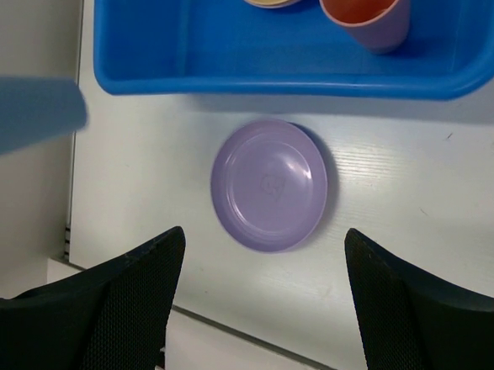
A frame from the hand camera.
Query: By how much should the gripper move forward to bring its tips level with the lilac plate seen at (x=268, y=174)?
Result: 10.5 in.
